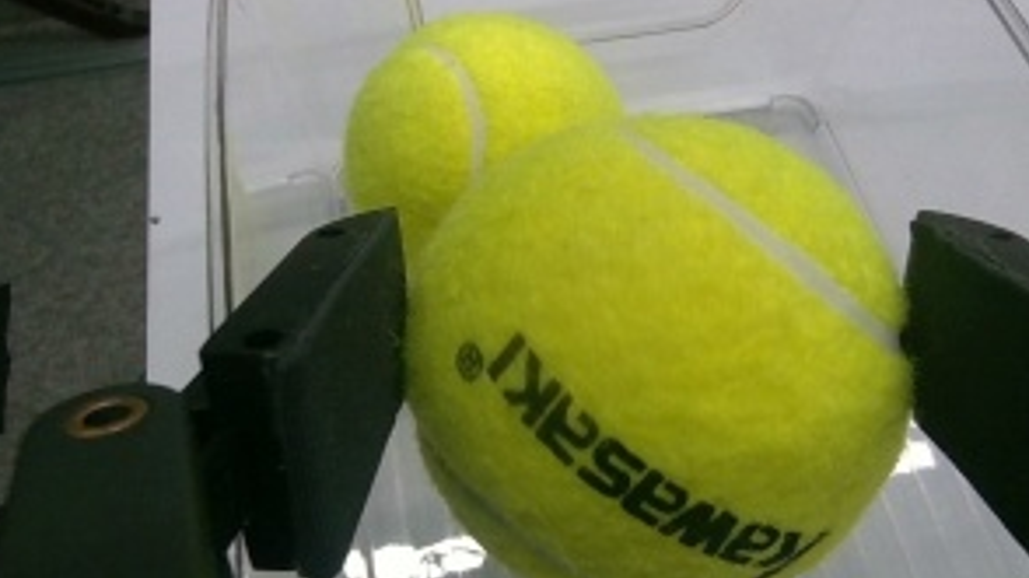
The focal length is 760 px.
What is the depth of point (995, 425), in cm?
8.9
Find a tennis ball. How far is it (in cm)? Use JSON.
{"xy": [659, 369], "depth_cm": 8.5}
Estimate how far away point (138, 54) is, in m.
1.13
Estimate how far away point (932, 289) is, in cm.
9.9
